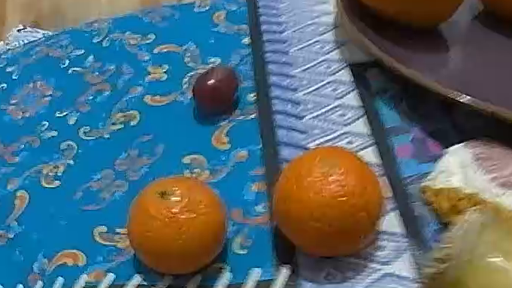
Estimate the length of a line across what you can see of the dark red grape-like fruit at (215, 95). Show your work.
Real span ≈ 2.3 cm
Opposite edges: (215, 66), (215, 116)
Span in pixels = 116 - 66 = 50 px
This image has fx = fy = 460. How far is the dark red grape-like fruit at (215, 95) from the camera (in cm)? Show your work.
Depth = focal length × real span / span in pixels = 460 × 2.3 / 50 = 21.2 cm
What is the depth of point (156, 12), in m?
0.263
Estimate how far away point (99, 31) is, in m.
0.253
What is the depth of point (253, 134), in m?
0.197
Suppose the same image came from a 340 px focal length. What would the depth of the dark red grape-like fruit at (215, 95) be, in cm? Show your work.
Depth = focal length × real span / span in pixels = 340 × 2.3 / 50 = 15.6 cm
